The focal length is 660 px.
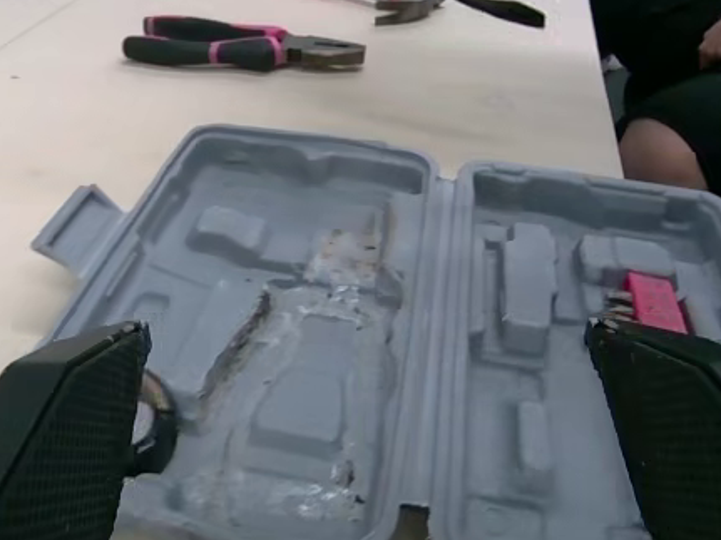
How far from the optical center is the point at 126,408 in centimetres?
8.9

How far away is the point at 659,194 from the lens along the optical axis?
0.294 m

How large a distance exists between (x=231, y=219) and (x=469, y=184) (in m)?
0.105

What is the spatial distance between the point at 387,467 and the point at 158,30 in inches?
14.36

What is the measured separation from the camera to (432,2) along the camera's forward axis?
505 millimetres

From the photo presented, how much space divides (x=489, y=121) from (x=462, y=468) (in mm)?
247

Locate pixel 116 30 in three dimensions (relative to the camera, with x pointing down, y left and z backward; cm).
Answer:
(-16.7, 17.1, -44.9)

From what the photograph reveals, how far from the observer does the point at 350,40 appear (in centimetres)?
46.1

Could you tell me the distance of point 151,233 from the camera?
260 millimetres

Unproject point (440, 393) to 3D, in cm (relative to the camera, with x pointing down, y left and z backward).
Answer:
(3.8, -2.4, -20.3)

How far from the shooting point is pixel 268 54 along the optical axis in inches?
16.13

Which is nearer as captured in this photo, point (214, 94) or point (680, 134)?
point (214, 94)

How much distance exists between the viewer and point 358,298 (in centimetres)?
24.7

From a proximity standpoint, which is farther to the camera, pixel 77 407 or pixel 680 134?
pixel 680 134

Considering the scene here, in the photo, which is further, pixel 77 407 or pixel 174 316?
pixel 174 316

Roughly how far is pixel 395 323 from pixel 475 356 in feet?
0.101

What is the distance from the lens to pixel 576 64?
0.461 meters
